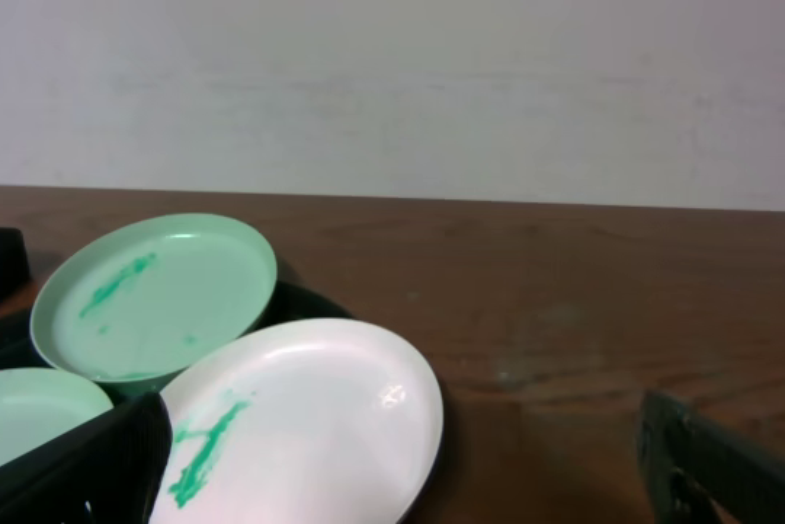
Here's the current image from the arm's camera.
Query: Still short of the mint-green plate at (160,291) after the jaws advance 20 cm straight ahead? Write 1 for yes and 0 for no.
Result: 1
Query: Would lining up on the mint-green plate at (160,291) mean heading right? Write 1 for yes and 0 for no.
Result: 0
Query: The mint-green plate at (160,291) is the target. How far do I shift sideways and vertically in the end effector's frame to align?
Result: left 20.4 cm, down 12.3 cm
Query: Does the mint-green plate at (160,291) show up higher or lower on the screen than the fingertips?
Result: higher
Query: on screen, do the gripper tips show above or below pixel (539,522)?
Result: above
